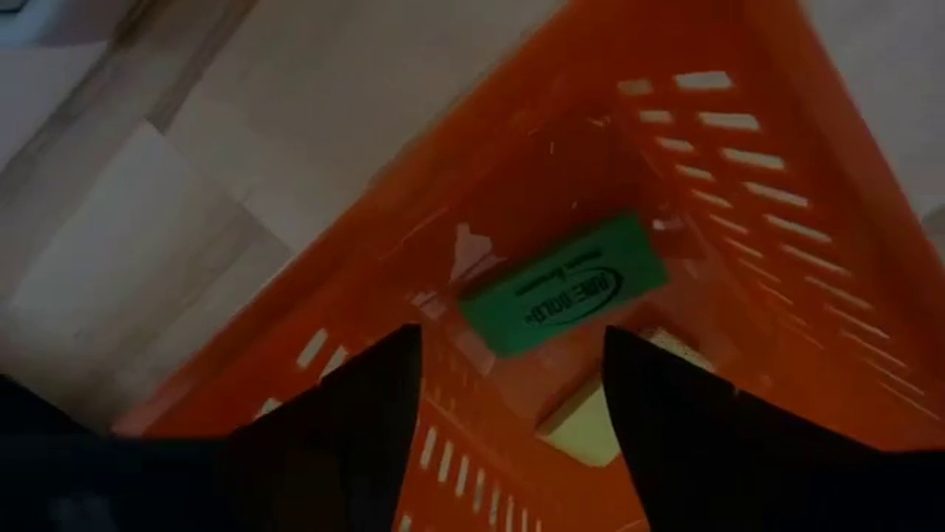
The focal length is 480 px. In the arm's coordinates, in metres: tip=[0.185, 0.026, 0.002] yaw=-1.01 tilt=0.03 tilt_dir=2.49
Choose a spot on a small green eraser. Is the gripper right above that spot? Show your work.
Small green eraser: pixel (601, 268)
Going straight down, the gripper lands at: (517, 332)
Error right in the image ≈ 0.019 m
Error up in the image ≈ 0.017 m
Image right, in the arm's axes = (cos(yaw), sin(yaw)) = (cos(-1.01), sin(-1.01)) = (0.532, -0.847)
Image up, in the arm's axes = (-sin(yaw), cos(yaw)) = (0.847, 0.532)
Move = error right × image right + error up × image up = 0.019 × (0.532, -0.847) + 0.017 × (0.847, 0.532) = (0.025, -0.007) m
Goal = tip + move = (0.185, 0.026) + (0.025, -0.007) = (0.210, 0.019) m
Distance to move = √(0.025² + (-0.007)²) = 0.026 m
Lined up (within 0.02 m)? 0.026 ≥ 0.02, so no
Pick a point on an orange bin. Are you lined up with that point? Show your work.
Orange bin: pixel (665, 111)
Going straight down, the gripper lands at: (517, 332)
Error right in the image ≈ 0.025 m
Error up in the image ≈ 0.053 m
Image right, in the arm's axes = (cos(yaw), sin(yaw)) = (cos(-1.01), sin(-1.01)) = (0.532, -0.847)
Image up, in the arm's axes = (-sin(yaw), cos(yaw)) = (0.847, 0.532)
Move = error right × image right + error up × image up = 0.025 × (0.532, -0.847) + 0.053 × (0.847, 0.532) = (0.058, 0.007) m
Goal = tip + move = (0.185, 0.026) + (0.058, 0.007) = (0.243, 0.033) m
Distance to move = √(0.058² + 0.007²) = 0.058 m
Lined up (within 0.02 m)? 0.058 ≥ 0.02, so no
